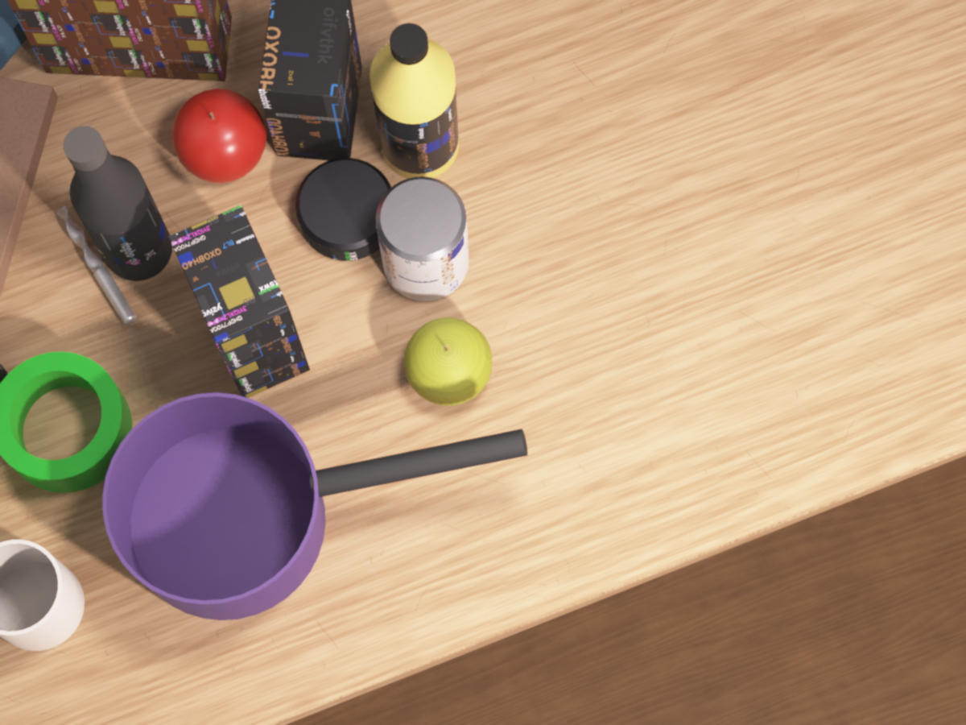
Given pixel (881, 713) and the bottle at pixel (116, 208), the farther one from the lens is pixel (881, 713).
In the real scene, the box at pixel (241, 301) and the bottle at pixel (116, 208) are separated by 0.13 meters, point to point.
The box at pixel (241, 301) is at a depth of 1.50 meters.
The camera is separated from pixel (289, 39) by 1.60 meters.
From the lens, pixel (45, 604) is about 1.60 meters away.
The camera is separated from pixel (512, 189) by 1.71 meters.
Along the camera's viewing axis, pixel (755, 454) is 1.64 meters out.
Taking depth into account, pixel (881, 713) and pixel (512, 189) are 1.10 meters apart.
